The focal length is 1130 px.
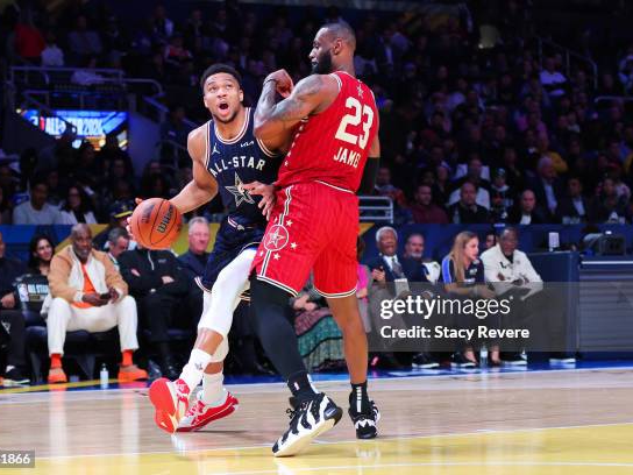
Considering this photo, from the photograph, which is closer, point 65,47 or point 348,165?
point 348,165

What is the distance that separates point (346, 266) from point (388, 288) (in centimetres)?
522

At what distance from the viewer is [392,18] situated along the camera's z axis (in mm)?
20941

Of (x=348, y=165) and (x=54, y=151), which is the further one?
(x=54, y=151)

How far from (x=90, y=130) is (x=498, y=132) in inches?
226

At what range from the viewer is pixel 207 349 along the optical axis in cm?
548

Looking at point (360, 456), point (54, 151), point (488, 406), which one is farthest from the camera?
point (54, 151)

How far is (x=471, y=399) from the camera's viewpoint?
24.5 ft

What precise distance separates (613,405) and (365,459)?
2.75 m

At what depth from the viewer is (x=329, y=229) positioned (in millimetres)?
5251

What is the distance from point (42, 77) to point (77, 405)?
349 inches

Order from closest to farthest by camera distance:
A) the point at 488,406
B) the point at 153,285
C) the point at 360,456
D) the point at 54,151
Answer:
1. the point at 360,456
2. the point at 488,406
3. the point at 153,285
4. the point at 54,151

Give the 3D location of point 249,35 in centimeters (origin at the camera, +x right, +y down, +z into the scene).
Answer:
(-104, -313, 1747)

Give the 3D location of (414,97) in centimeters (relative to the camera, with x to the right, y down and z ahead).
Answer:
(149, -212, 1707)

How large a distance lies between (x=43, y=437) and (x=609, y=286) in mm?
6966

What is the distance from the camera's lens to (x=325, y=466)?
465 centimetres

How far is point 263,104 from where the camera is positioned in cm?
526

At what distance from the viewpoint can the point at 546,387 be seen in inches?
332

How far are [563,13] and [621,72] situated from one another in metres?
3.08

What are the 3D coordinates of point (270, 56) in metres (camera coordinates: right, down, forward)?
(-0.68, -2.69, 16.73)

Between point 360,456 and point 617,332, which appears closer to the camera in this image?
point 360,456

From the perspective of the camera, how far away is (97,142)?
1520cm

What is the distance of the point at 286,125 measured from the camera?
5.16 meters
